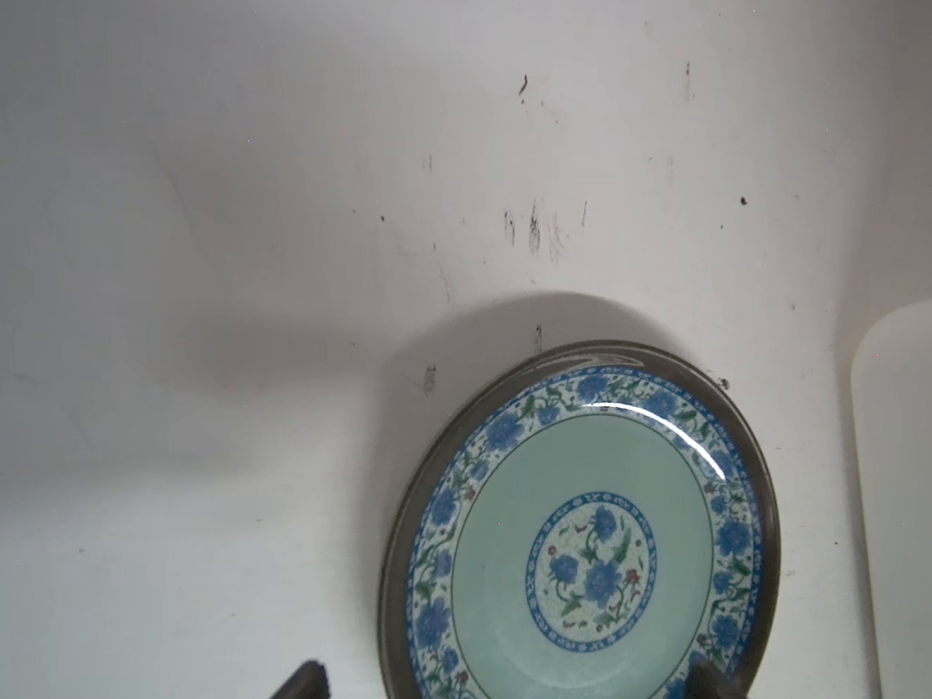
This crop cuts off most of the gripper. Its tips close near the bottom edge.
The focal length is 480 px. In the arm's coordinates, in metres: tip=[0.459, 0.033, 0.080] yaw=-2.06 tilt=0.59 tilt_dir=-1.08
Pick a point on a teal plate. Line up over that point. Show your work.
Teal plate: pixel (578, 578)
Where the gripper would land: (434, 589)
Gap right in the image ~ 0.053 m
Gap up in the image ~ -0.004 m
Image right, in the arm's axes = (cos(yaw), sin(yaw)) = (cos(-2.06), sin(-2.06)) = (-0.470, -0.883)
Image up, in the arm's axes = (-sin(yaw), cos(yaw)) = (0.883, -0.470)
Move = gap right * image right + gap up * image up = 0.053 * (-0.470, -0.883) + (-0.004) * (0.883, -0.470) = (-0.028, -0.045) m
New position = tip + move = (0.459, 0.033) + (-0.028, -0.045) = (0.431, -0.012) m
Length of the move = sqrt((-0.028)**2 + (-0.045)**2) = 0.053 m
Lined up already (within 0.02 m)? 0.053 >= 0.02, so no
